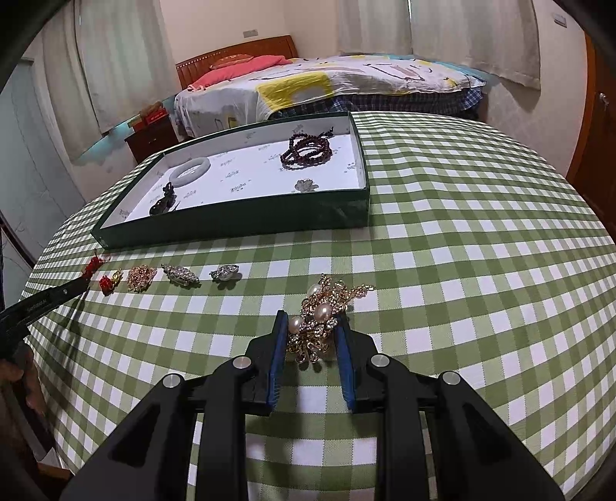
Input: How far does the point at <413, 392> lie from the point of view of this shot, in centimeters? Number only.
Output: 5.9
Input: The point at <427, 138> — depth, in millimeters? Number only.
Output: 282
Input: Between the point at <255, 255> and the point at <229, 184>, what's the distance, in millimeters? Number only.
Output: 129
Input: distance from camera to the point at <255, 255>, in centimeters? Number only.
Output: 17.5
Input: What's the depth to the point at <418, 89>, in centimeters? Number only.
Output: 69.1
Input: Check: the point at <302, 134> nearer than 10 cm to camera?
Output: No
